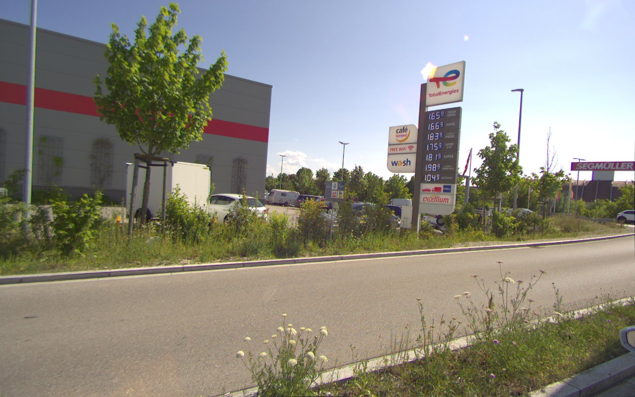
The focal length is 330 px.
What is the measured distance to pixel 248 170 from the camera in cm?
2363

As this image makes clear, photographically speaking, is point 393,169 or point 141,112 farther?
point 393,169

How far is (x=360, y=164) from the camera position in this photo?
119ft

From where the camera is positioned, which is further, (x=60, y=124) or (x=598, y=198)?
(x=598, y=198)

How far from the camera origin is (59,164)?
18.2 m

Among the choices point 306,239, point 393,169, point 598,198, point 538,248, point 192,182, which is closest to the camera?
point 306,239

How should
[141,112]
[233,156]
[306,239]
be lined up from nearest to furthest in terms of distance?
[141,112] < [306,239] < [233,156]

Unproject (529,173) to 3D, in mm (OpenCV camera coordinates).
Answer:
(12058, -1496, 18771)

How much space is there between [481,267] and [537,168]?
15442mm

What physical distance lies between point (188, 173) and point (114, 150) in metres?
11.1

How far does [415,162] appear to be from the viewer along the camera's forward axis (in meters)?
12.7

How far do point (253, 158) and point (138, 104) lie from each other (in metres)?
16.9

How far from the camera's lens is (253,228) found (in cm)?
881

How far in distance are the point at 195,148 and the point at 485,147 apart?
17551 mm

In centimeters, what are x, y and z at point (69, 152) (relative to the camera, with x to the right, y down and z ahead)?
(-1422, -266, 1846)

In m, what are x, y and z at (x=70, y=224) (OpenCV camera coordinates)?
(-4.66, 0.42, 6.08)

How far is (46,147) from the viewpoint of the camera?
17936mm

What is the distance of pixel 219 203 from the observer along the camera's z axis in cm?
1350

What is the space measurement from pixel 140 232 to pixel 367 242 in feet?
17.8

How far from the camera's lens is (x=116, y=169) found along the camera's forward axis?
64.3 feet

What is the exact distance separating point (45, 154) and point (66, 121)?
2056mm

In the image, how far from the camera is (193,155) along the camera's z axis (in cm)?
2173

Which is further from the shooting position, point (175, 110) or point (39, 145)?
point (39, 145)
